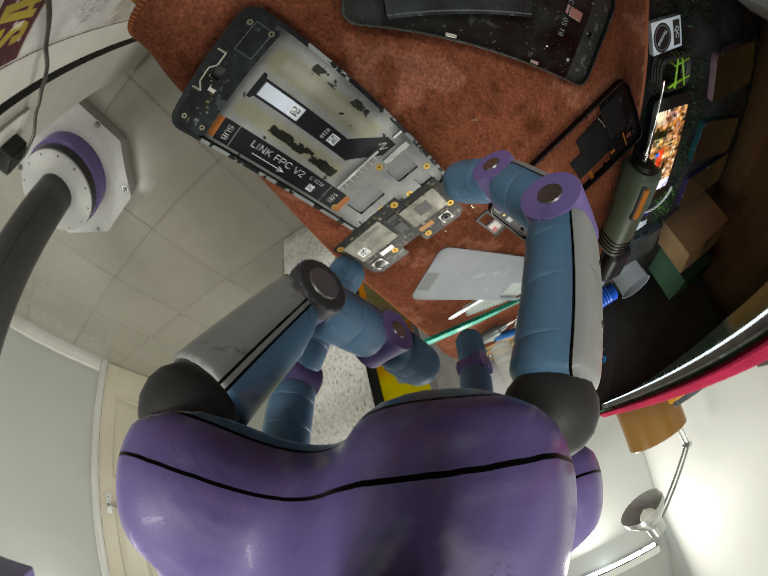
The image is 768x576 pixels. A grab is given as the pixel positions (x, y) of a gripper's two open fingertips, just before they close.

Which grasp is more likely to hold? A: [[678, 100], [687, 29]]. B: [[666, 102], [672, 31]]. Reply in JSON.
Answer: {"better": "B", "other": "slips"}

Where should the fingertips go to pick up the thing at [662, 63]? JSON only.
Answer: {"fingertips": [[667, 95], [671, 40]]}

